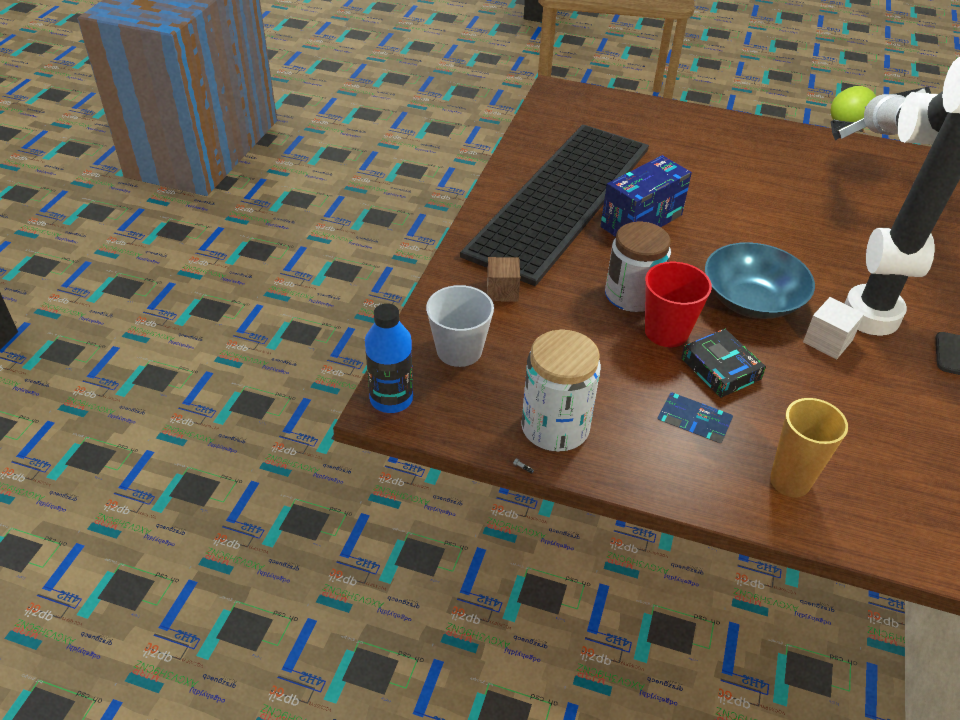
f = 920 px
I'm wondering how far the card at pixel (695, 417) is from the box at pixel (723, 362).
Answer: 0.3 feet
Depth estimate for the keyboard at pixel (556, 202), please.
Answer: 4.9 feet
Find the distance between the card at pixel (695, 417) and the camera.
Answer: 3.9 feet
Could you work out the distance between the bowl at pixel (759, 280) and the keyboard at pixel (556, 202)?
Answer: 1.1 feet
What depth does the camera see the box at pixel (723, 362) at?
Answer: 4.0 feet
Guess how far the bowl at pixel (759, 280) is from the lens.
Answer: 4.5 feet
